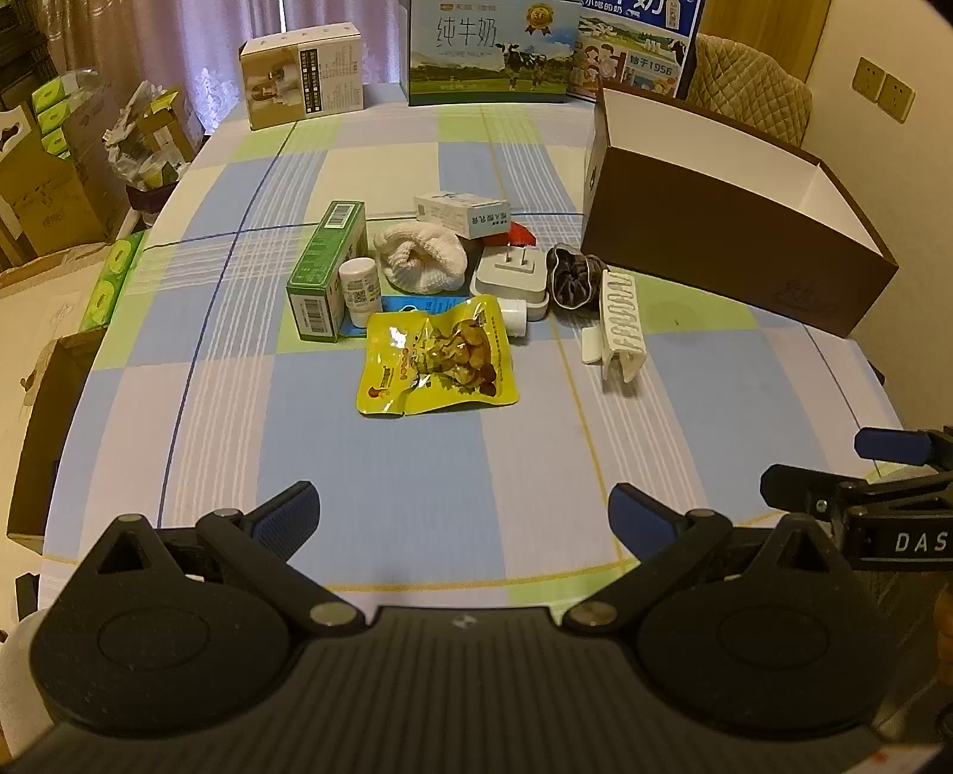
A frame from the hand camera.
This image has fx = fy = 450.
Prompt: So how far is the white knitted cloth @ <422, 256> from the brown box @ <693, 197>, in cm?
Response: 23.4 centimeters

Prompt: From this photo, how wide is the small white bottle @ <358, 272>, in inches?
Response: 1.0 inches

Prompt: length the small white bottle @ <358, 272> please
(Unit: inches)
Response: 1.8 inches

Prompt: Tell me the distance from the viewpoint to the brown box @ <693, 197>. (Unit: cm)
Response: 31.6 centimeters

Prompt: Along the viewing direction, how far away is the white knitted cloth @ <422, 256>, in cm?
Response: 34.5 centimeters

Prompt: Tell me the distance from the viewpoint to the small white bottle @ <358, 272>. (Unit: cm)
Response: 29.7 centimeters

